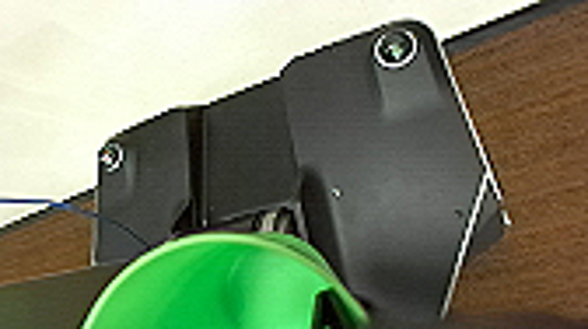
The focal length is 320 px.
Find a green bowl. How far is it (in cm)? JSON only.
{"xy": [211, 281], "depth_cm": 16.6}
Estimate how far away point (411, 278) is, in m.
0.365
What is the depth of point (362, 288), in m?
0.382
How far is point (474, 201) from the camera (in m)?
0.361
